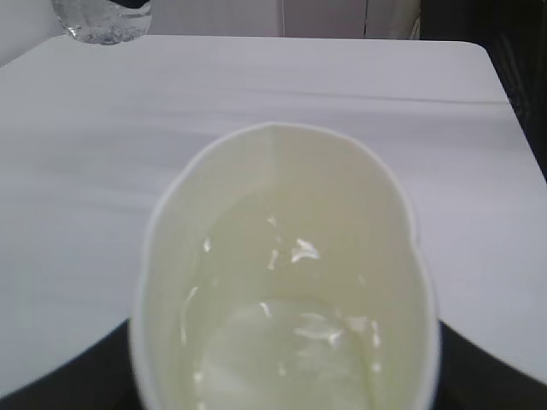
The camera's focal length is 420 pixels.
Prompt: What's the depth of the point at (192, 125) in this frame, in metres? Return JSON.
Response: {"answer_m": 0.376}

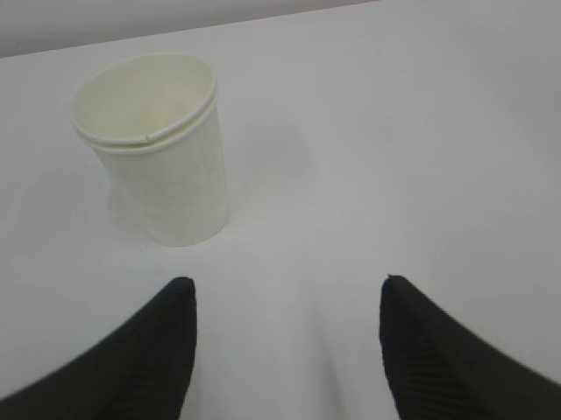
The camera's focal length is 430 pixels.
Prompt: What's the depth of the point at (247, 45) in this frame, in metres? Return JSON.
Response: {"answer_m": 0.418}

